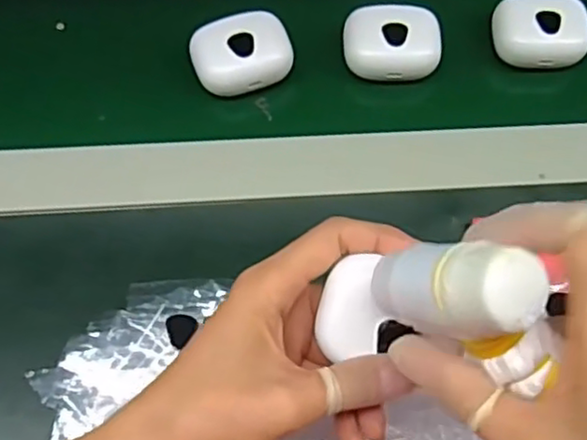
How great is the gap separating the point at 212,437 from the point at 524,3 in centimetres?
32.9

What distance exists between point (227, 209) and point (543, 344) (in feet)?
0.716

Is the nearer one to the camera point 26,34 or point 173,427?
point 173,427

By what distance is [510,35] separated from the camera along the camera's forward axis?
408 mm

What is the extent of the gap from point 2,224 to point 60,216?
0.030 m

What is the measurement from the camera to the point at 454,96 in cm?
44.1

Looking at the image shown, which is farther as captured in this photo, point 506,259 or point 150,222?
point 150,222

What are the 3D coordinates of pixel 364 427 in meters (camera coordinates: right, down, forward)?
(0.028, 0.080, 0.248)

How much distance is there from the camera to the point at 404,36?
0.399 m

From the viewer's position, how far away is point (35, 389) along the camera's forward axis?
0.337 m

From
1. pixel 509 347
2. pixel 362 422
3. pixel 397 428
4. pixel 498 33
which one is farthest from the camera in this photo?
pixel 498 33

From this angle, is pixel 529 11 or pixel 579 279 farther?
pixel 529 11

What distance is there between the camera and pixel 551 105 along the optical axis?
43.8cm

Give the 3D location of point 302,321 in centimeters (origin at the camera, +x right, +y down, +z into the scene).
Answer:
(0.4, 4.1, 26.2)

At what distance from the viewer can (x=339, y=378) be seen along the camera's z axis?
230 mm

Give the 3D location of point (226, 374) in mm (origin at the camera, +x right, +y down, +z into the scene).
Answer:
(-23, 54, 227)

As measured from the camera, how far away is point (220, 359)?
0.757 ft

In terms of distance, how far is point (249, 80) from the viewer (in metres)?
0.403

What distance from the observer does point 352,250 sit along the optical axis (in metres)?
0.248

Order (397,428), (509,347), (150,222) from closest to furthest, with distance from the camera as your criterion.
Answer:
(509,347) < (397,428) < (150,222)

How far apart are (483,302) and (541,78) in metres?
0.323

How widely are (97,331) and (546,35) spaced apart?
1.026ft

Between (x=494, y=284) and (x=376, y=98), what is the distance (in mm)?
282
